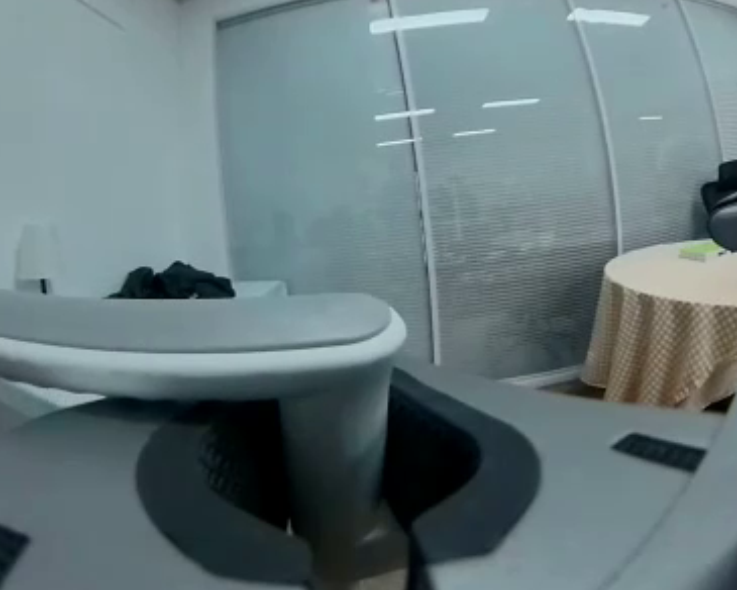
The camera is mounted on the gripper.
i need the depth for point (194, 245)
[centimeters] roughly 157.8 centimeters
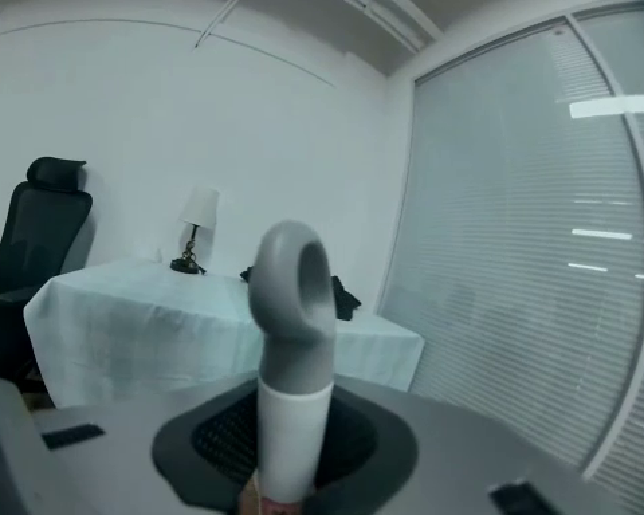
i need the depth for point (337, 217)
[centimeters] roughly 123.4 centimeters
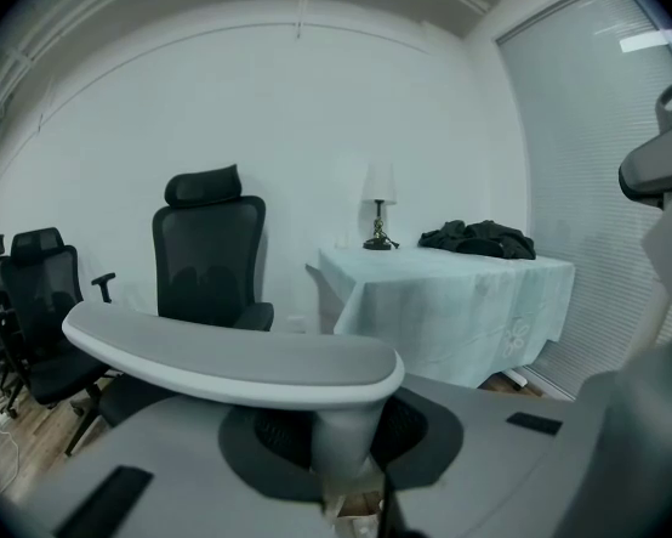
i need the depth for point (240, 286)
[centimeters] roughly 65.1 centimeters
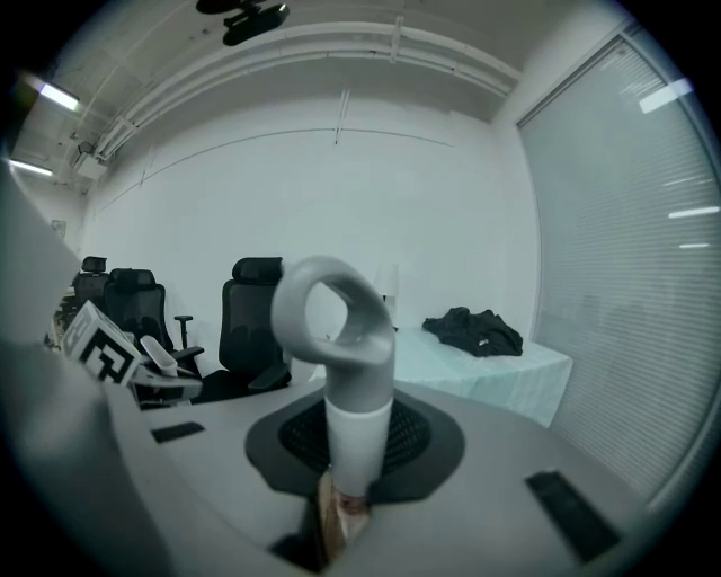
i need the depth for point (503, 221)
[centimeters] roughly 102.0 centimeters
